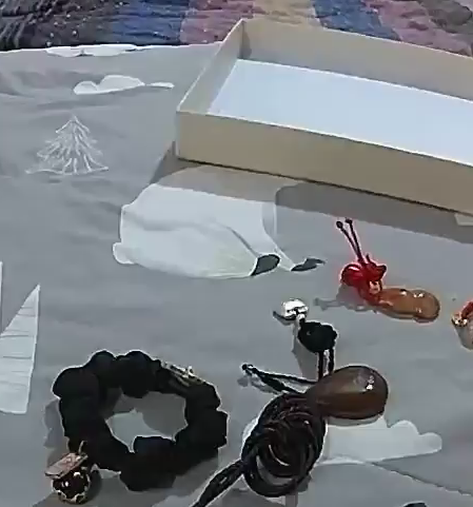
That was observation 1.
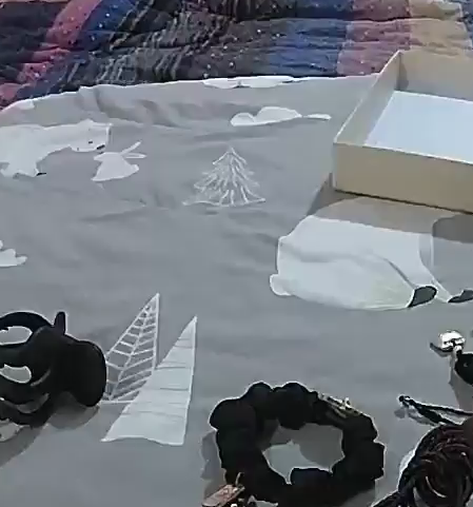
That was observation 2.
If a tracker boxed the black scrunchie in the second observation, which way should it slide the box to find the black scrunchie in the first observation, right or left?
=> Left
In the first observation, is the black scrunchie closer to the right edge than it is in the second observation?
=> No
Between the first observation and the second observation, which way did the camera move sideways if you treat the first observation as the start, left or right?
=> Left
